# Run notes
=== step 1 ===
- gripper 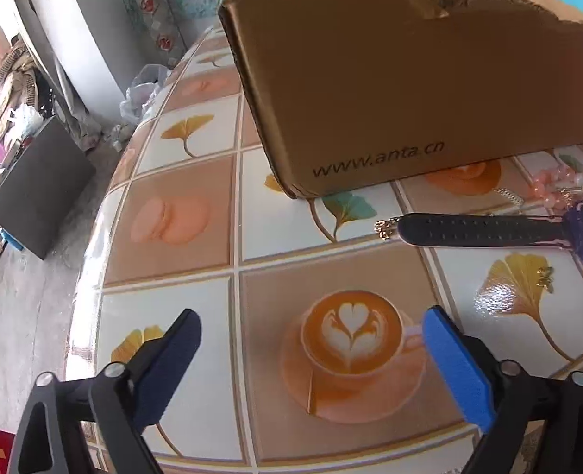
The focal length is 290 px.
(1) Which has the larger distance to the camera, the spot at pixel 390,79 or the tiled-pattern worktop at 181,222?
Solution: the tiled-pattern worktop at 181,222
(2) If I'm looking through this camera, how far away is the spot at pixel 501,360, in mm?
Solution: approx. 93 mm
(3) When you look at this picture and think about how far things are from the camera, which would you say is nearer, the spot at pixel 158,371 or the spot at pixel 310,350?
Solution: the spot at pixel 158,371
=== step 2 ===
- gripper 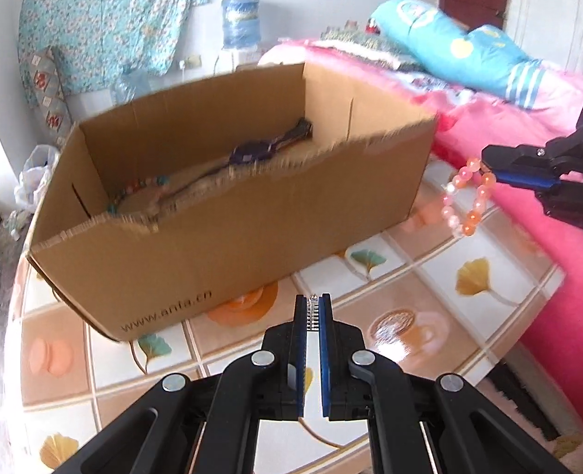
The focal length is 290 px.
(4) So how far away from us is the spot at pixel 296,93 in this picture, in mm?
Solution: approx. 361 mm
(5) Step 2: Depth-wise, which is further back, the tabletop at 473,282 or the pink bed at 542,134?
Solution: the pink bed
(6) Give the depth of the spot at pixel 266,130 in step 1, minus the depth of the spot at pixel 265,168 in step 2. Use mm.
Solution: -31 mm
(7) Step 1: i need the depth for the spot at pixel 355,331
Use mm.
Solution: approx. 119 mm
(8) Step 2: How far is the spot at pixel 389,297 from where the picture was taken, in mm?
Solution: approx. 220 mm
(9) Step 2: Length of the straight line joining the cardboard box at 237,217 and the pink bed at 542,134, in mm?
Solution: approx. 645 mm
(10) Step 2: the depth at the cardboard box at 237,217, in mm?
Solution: approx. 168 mm
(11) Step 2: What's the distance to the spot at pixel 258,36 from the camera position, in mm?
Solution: approx. 1586 mm
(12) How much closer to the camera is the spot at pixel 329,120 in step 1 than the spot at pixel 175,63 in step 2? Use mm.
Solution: 1471 mm
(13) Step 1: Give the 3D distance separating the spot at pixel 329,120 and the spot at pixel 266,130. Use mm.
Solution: approx. 29 mm
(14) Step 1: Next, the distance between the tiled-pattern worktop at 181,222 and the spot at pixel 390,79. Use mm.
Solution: approx. 146 mm
